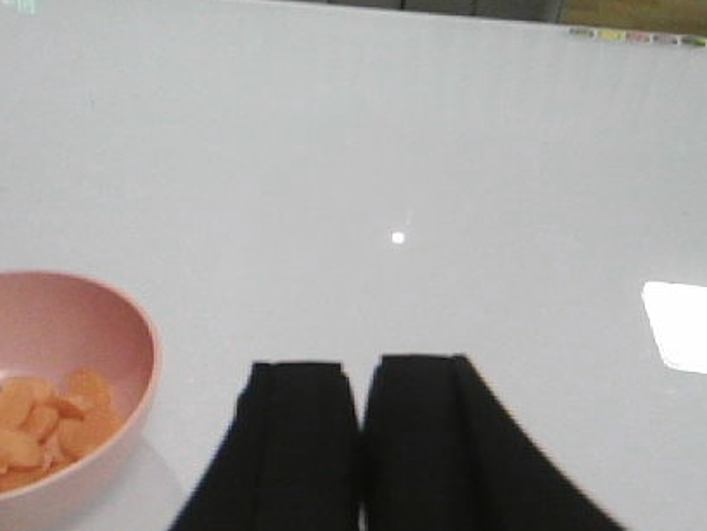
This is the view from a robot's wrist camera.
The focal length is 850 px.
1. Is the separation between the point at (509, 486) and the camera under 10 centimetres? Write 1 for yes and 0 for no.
1
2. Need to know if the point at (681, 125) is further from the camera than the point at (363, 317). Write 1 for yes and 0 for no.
1
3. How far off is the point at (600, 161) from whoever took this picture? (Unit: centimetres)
63.8 centimetres
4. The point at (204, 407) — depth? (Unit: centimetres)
42.6 centimetres
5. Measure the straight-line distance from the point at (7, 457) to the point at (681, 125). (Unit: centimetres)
55.7 centimetres
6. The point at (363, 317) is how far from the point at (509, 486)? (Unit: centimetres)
40.1 centimetres
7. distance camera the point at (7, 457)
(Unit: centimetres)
36.5 centimetres
